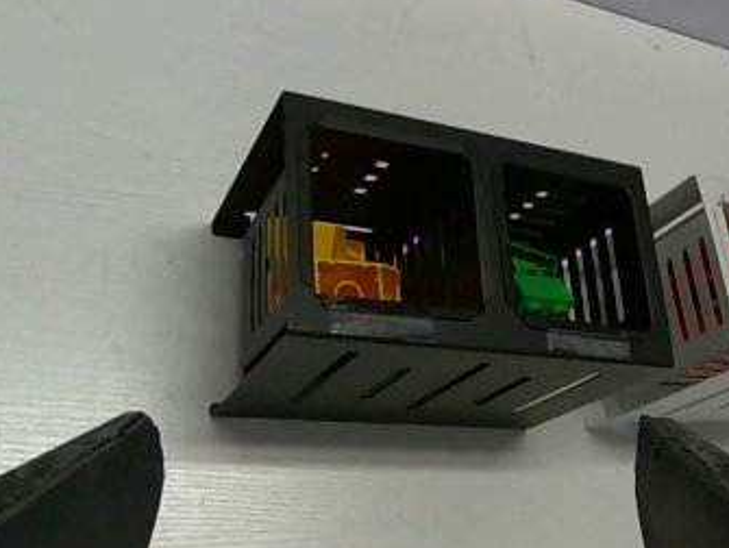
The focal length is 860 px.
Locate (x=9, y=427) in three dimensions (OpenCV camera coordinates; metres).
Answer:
(-0.160, 0.070, 0.393)

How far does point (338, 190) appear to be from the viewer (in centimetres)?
41.2

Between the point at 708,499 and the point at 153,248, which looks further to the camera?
the point at 153,248

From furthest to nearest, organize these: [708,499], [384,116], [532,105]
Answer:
1. [532,105]
2. [384,116]
3. [708,499]

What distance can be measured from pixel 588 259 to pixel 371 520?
0.18 meters

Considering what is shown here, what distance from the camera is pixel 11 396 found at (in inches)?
15.71

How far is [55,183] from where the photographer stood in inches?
17.64

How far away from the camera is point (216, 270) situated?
0.46 metres

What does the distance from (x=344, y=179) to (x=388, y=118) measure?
0.129 feet

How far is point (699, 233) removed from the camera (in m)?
0.46

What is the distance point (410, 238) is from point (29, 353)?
191mm

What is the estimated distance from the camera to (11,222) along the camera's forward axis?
1.416 feet

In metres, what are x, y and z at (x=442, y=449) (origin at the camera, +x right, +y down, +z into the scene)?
(0.044, 0.098, 0.472)

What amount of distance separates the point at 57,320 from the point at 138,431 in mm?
299

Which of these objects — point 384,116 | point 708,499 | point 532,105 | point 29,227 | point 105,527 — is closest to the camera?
point 708,499

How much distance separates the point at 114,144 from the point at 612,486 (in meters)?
0.35

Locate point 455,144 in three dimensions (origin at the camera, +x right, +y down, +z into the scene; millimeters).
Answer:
(42, -58, 387)

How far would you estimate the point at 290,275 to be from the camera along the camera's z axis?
330 millimetres

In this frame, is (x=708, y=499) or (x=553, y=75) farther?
(x=553, y=75)

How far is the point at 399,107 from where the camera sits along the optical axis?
555 mm

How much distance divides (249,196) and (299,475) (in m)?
0.14

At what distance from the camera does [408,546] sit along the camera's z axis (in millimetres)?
442
